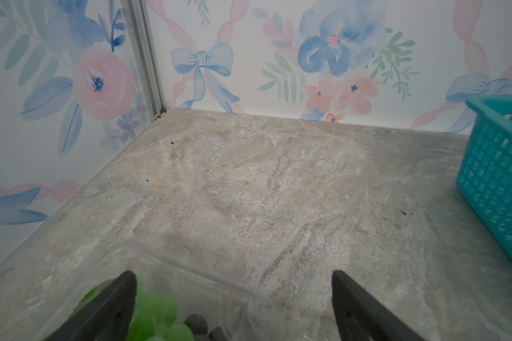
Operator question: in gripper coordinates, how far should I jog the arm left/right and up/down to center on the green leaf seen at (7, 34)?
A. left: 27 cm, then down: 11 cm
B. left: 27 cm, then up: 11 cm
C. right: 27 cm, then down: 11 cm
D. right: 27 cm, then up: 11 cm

B

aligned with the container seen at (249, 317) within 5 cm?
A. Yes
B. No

B

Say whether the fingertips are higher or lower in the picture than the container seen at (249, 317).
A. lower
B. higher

B

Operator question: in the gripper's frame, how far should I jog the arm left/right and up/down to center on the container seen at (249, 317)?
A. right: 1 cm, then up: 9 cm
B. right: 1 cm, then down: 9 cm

B

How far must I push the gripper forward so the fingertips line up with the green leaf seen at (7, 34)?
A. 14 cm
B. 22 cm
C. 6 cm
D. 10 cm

B

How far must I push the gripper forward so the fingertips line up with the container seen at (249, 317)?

3 cm.

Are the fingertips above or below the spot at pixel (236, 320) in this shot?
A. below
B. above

B

